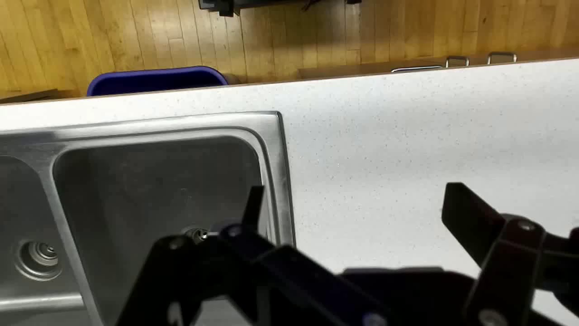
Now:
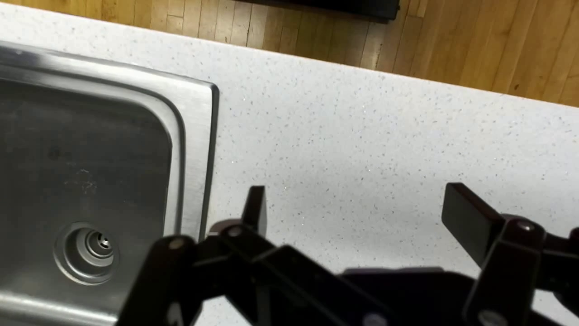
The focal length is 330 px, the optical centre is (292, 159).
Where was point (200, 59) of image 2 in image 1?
[265, 98]
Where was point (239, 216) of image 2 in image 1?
[312, 190]
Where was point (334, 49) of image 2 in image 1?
[319, 30]
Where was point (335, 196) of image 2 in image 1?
[371, 161]
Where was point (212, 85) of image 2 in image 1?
[276, 112]
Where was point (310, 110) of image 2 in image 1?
[343, 110]
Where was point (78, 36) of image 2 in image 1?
[182, 104]
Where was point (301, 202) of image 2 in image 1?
[350, 170]
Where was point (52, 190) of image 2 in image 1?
[163, 209]
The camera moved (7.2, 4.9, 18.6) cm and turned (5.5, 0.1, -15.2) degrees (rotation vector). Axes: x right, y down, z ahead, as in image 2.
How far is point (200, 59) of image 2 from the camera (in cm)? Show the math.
Match in image 1: (265, 98)
Lens distortion: small
Without the rotation = (265, 98) rotated by (-5.5, -0.1, 15.2) degrees = (277, 125)
Parallax in x = 277 - 200 = 77 px
Pixels from centre = 277 - 292 = -15 px
Depth = (focal length * move right - pixels from centre * move ahead) / parallax = (330 * 7.2 - (-15) * 18.6) / 77 = (2376 - (-279)) / 77 = 2655 / 77 = 34.5 cm
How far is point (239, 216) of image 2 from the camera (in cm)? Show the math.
Match in image 1: (312, 190)
Lens distortion: small
Without the rotation = (312, 190) rotated by (-5.5, -0.1, 15.2) degrees = (299, 226)
Parallax in x = 299 - 239 = 60 px
Pixels from centre = 299 - 292 = 7 px
Depth = (focal length * move right - pixels from centre * move ahead) / parallax = (330 * 7.2 - 7 * 18.6) / 60 = (2376 - 130.2) / 60 = 2245.8 / 60 = 37.4 cm
